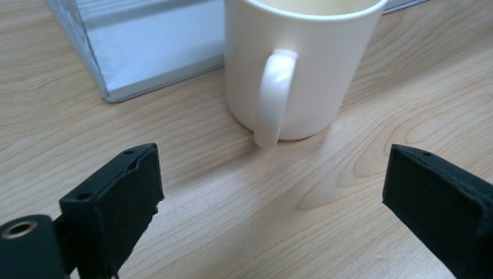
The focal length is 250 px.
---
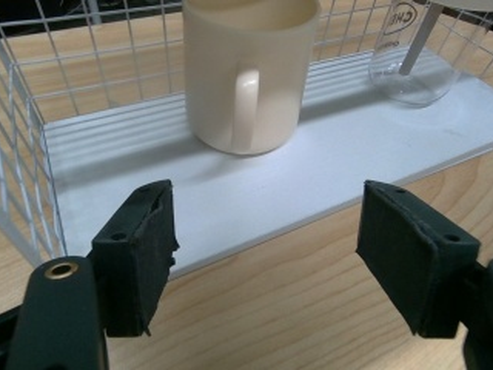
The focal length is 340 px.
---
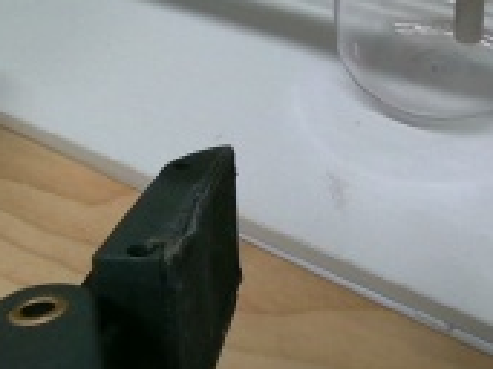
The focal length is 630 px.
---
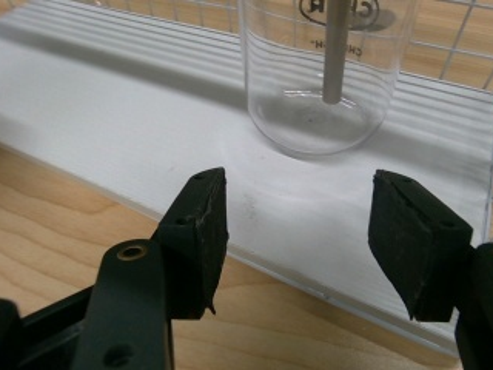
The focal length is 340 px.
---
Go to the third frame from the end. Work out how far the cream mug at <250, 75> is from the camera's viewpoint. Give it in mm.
I'd say 168 mm.
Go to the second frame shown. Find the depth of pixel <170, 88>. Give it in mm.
The camera is 284 mm from pixel <170, 88>.
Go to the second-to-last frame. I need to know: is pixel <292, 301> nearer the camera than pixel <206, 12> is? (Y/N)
Y.
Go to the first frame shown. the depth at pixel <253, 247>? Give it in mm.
Estimated at 139 mm.
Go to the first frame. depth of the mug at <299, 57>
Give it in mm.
Estimated at 119 mm.
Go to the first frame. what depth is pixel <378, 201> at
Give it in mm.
157 mm.
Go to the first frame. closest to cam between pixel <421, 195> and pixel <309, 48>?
Pixel <421, 195> is the nearer one.
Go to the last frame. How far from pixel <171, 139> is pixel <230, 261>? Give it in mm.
75 mm
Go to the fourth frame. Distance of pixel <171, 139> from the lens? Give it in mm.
185 mm from the camera.
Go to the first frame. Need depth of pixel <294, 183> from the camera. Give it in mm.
161 mm from the camera.
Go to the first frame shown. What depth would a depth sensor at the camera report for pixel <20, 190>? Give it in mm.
It's 150 mm away.
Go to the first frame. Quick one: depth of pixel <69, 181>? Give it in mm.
154 mm from the camera.
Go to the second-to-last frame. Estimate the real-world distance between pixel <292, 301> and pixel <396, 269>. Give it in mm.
34 mm
